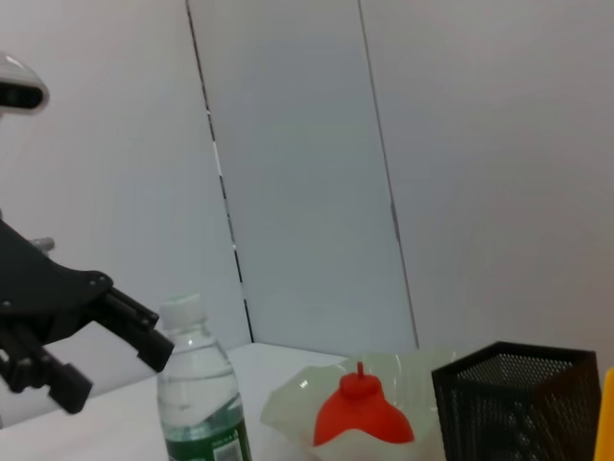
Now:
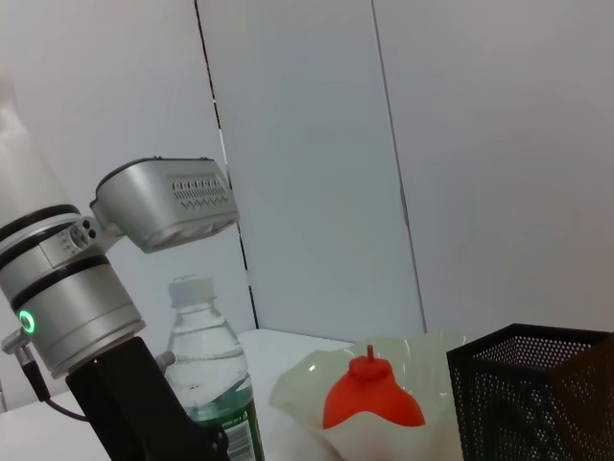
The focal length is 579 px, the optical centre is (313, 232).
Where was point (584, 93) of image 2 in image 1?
[567, 113]
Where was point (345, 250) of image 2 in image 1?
[338, 264]
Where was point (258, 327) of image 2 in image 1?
[253, 341]
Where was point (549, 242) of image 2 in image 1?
[535, 258]
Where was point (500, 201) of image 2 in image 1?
[487, 217]
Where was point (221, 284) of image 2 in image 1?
[215, 298]
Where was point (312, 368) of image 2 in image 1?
[304, 384]
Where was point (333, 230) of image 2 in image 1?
[325, 244]
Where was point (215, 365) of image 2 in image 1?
[206, 385]
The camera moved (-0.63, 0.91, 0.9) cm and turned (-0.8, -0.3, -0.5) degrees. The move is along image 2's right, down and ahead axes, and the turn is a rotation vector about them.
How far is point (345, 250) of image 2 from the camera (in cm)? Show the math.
Same point in image 1: (338, 264)
Lens distortion: small
Corrected for the turn = (338, 264) rotated by (0.8, 0.3, 0.5) degrees = (341, 256)
Disparity in y = 256 - 250 = 6 px, too small to triangulate
Depth by eye ~ 80.9 cm
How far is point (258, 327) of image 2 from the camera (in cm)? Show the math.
Same point in image 1: (253, 341)
Lens distortion: small
Corrected for the turn = (253, 341) rotated by (0.8, 0.3, 0.5) degrees = (255, 332)
Disparity in y = 332 - 327 = 5 px, too small to triangulate
Depth by eye ~ 104.5 cm
